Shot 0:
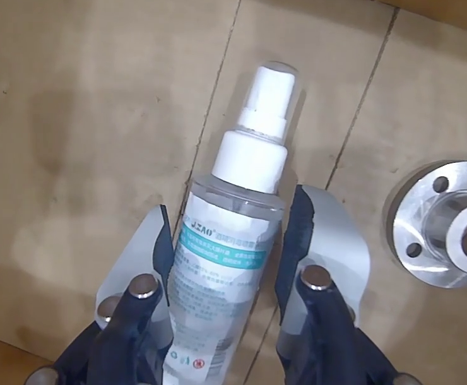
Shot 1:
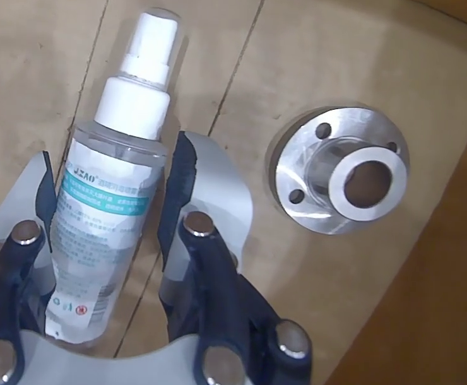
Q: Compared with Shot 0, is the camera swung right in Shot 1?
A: yes
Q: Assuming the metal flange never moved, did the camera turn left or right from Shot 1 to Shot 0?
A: left
